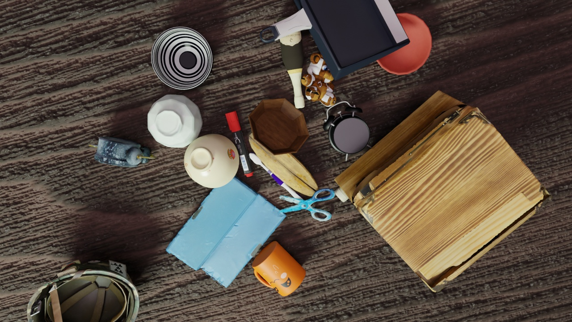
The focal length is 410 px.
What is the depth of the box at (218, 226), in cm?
92.7
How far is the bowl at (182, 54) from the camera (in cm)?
83.5
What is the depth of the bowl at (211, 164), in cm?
85.6
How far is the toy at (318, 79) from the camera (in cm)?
84.7
